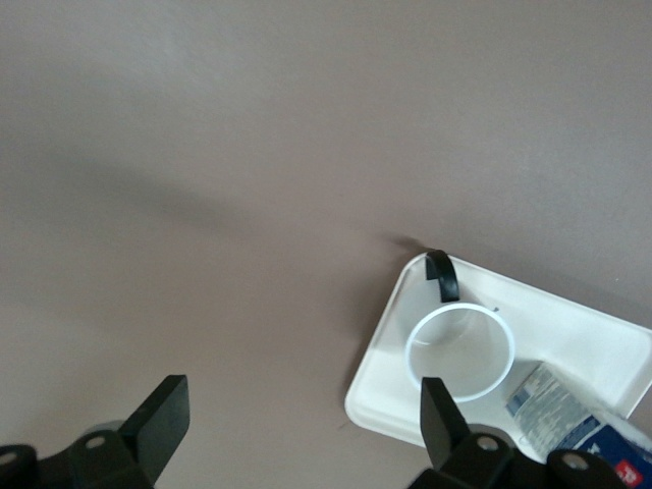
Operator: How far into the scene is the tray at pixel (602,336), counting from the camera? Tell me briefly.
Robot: The tray at pixel (602,336) is at a depth of 42.0 centimeters.
